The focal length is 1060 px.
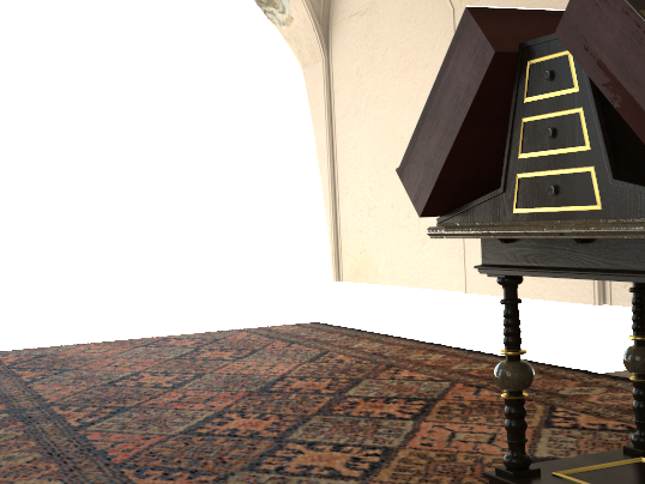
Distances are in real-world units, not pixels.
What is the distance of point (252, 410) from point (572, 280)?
750 cm

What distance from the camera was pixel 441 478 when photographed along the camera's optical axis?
190 inches

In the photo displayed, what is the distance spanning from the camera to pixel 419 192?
13.7 ft

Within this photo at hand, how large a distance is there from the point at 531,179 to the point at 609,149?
416 millimetres

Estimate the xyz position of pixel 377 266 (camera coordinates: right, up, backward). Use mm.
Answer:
(963, -434, -18673)

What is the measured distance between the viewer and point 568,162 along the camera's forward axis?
344cm

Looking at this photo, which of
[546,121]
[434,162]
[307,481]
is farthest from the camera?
[307,481]

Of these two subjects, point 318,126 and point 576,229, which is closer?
point 576,229

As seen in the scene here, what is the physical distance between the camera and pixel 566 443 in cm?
540

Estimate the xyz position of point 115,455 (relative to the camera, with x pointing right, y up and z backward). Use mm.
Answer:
(-1104, -1144, -5673)

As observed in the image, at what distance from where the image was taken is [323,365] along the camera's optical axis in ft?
28.5

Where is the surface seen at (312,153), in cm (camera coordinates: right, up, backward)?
(-19, 172, -2083)

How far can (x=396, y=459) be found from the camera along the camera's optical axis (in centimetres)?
526

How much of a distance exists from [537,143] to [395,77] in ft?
46.9

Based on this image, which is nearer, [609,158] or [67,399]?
[609,158]

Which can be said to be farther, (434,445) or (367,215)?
(367,215)

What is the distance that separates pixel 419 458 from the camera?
5.26 meters

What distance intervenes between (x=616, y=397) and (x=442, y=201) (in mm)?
3067

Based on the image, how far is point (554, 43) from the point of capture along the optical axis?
11.4ft

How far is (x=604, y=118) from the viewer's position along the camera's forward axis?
130 inches

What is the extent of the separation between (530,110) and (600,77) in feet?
1.68

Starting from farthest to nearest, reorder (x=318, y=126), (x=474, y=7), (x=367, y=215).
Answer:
(x=318, y=126) → (x=367, y=215) → (x=474, y=7)

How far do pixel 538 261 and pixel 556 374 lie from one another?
13.3 ft
